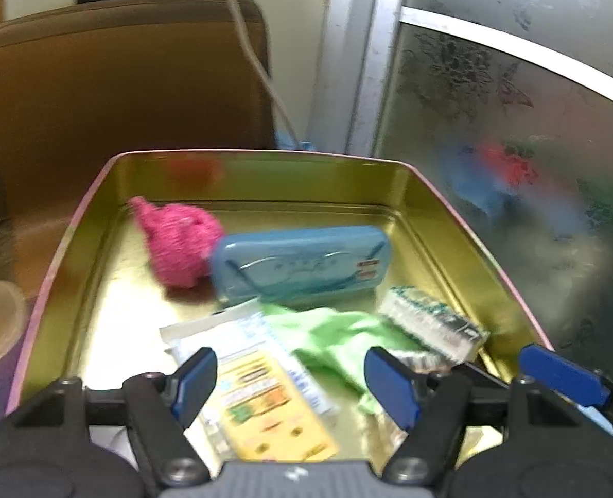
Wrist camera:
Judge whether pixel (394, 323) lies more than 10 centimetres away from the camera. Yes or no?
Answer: yes
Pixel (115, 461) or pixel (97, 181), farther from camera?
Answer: pixel (97, 181)
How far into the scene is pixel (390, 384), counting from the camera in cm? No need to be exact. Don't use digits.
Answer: eleven centimetres
